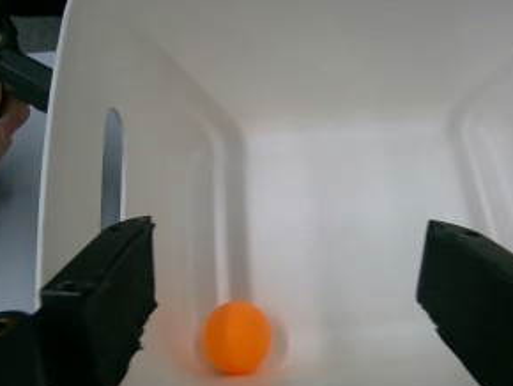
[request] Do you know how wide the orange ball is?
A) 4.5 cm B) 2.5 cm
[reply] A) 4.5 cm
[request] Find the distance between the orange ball and the camera.
A) 22.3 cm B) 31.8 cm
[reply] A) 22.3 cm
